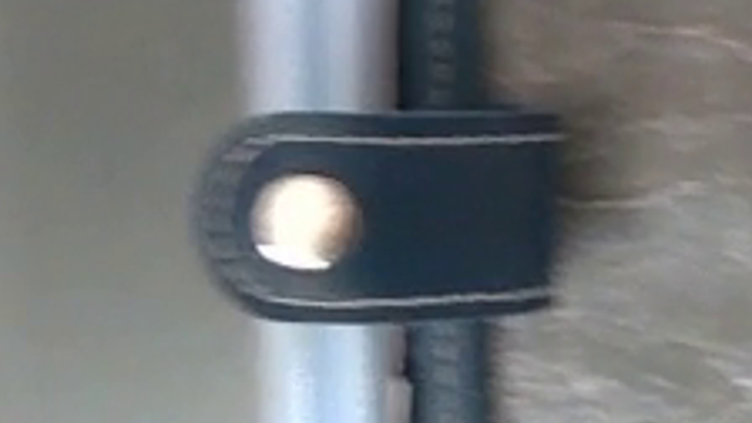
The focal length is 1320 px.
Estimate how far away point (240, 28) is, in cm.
15.9
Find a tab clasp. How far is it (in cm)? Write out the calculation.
Pixel: (391, 216)
Edges: (196, 219), (558, 212)
Size in pixels = √((558 − 196)² + (219 − 212)²) = 362 px
Real size ≈ 3.8 cm
Distance from the camera = focal length × real size / size in pixels = 1320 × 3.8 / 362 = 13.9 cm
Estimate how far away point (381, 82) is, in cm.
15.3
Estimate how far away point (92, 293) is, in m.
0.167
